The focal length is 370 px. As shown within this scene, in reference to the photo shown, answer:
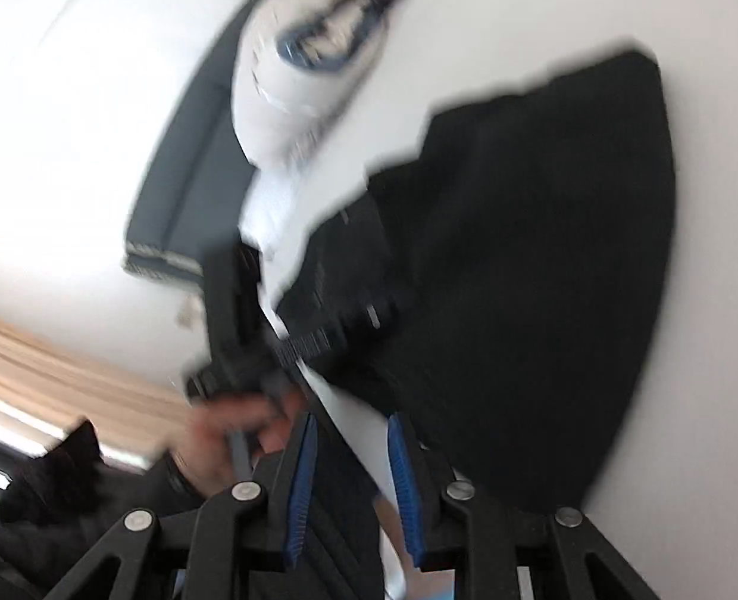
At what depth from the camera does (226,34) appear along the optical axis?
1311 mm

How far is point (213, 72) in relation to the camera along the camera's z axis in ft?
4.569

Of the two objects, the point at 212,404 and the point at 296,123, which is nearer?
the point at 212,404

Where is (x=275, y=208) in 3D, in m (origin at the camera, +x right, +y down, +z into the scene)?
(-0.305, -0.302, 1.146)

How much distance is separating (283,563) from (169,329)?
2241 mm

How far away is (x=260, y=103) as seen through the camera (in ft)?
2.709

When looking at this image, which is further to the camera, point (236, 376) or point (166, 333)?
point (166, 333)

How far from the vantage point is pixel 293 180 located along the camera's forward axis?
43.09 inches

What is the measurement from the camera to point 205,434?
0.248m

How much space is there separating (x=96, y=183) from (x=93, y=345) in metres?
1.099

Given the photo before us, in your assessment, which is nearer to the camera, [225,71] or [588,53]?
[588,53]

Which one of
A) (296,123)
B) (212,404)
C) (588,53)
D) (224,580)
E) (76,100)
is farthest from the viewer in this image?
(76,100)

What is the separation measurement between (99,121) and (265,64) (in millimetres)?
1406

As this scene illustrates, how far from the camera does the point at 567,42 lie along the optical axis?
0.175 metres

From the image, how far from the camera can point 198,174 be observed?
62.13 inches

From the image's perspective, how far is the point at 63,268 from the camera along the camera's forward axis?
1.663 metres

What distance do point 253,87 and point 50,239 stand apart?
1.818 metres

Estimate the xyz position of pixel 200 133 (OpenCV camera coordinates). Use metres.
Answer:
(-0.807, -0.827, 1.506)

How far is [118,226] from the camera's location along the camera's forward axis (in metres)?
1.649

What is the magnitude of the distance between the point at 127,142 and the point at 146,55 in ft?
1.604

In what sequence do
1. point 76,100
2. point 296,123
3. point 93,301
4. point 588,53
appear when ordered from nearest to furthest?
point 588,53, point 296,123, point 76,100, point 93,301

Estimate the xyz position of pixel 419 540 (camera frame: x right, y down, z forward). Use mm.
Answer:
(11, 49, 63)
